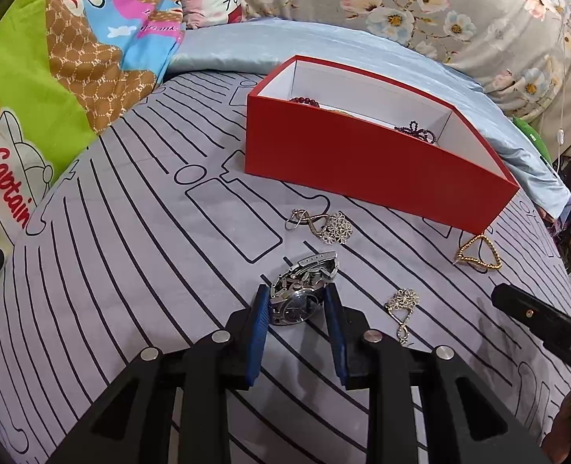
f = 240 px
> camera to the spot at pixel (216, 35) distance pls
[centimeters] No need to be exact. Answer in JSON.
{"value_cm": 46}
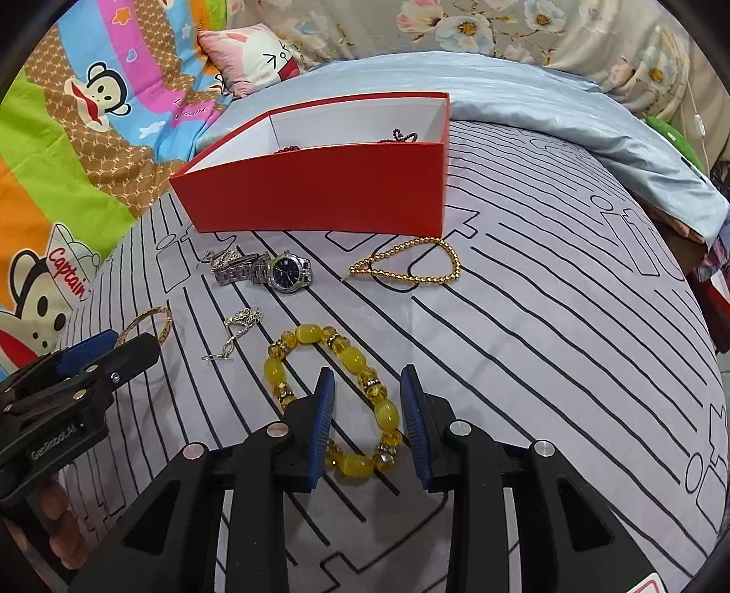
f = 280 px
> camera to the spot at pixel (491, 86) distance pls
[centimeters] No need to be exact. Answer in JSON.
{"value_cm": 39}
